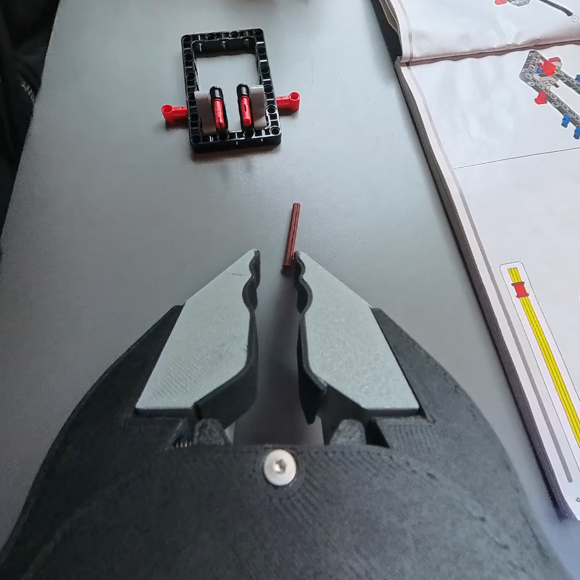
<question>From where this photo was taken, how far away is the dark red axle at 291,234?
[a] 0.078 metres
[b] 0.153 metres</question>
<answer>[b]</answer>
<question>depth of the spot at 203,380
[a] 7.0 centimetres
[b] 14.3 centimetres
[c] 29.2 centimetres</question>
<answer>[a]</answer>
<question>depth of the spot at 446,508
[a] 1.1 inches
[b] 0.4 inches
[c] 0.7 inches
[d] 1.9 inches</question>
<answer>[d]</answer>
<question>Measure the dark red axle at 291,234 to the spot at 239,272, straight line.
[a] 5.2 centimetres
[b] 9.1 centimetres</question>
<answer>[a]</answer>
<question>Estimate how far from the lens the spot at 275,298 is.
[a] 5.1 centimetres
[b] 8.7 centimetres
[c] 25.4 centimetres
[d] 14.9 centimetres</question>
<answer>[d]</answer>
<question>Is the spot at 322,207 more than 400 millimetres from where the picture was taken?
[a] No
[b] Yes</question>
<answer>[a]</answer>
